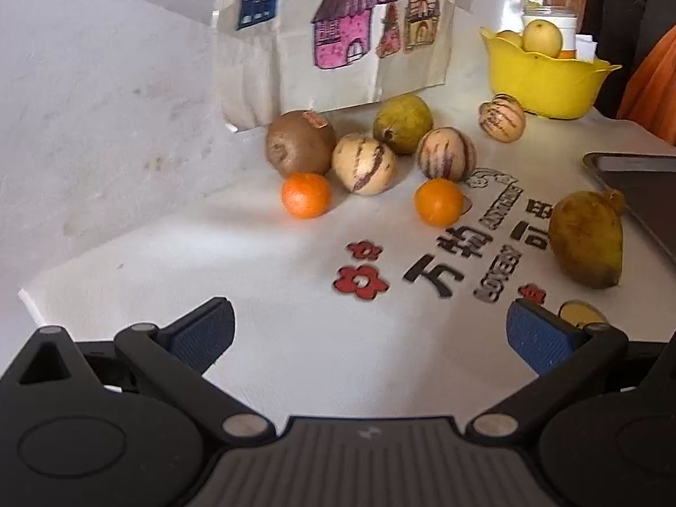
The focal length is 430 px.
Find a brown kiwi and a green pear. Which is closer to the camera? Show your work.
Brown kiwi: at (298, 143), depth ≈ 30.7 cm
Green pear: at (403, 123), depth ≈ 37.6 cm
Depths: 30.7 < 37.6
Closer to the camera: brown kiwi
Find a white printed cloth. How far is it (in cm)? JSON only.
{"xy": [263, 317], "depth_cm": 20.7}
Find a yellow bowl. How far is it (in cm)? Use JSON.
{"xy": [544, 81], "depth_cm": 52.5}
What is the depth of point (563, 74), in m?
0.505
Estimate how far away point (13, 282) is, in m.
0.182
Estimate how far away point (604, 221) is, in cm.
24.1
